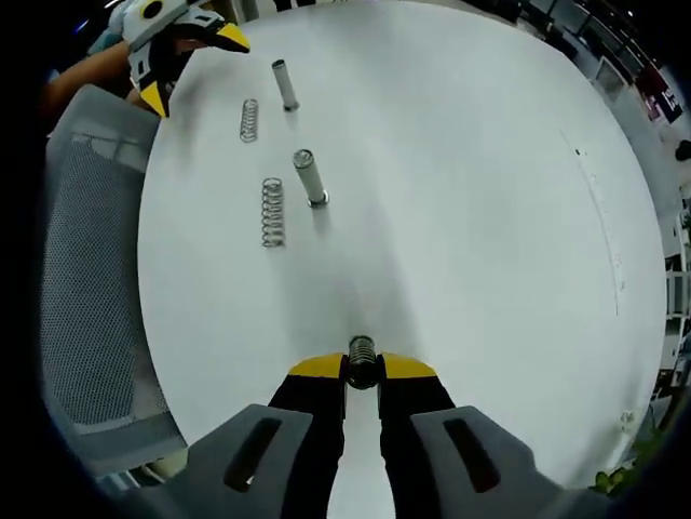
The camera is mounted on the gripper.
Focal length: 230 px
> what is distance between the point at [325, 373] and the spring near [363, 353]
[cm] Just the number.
4.0
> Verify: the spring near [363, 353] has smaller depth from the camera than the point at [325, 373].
No.
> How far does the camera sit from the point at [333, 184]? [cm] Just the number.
17.0
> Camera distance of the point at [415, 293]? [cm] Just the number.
15.4
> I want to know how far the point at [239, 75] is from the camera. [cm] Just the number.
20.6
